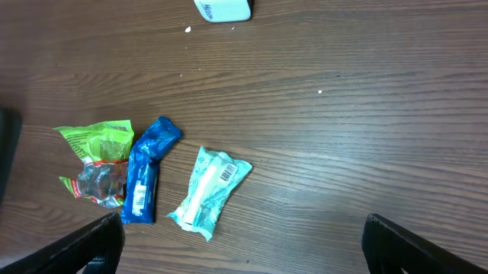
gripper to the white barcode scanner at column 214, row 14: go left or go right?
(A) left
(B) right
(A)
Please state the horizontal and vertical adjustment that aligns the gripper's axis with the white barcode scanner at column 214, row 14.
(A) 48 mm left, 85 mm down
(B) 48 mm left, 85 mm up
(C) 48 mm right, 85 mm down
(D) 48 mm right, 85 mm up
(B)
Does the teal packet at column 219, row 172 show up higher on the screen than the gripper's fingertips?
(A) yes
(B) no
(A)
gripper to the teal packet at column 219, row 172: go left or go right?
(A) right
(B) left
(B)
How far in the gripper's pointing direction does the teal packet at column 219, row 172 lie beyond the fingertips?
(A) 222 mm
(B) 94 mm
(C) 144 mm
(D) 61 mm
(A)
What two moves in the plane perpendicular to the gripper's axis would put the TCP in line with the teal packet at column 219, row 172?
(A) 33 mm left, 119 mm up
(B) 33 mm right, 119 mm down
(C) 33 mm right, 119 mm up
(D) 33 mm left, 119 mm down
(D)
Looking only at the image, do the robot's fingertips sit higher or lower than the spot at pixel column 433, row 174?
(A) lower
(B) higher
(A)
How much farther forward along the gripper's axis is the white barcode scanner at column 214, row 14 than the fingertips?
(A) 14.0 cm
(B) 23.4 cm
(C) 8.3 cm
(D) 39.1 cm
(D)
